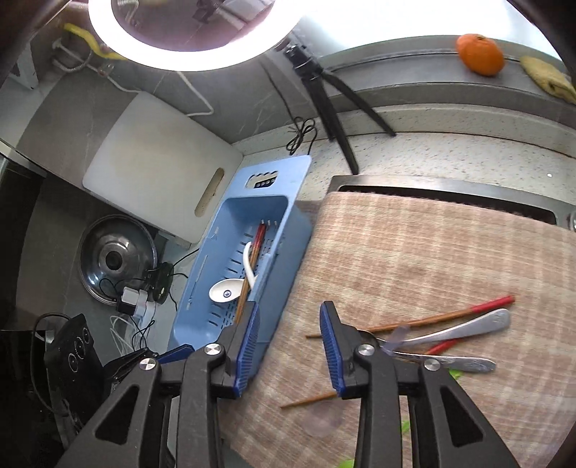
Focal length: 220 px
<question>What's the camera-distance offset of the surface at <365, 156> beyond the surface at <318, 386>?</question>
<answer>About 11.6 cm.</answer>
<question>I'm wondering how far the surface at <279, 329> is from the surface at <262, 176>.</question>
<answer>About 22.0 cm.</answer>
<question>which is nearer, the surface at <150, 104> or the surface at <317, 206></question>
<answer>The surface at <317, 206>.</answer>
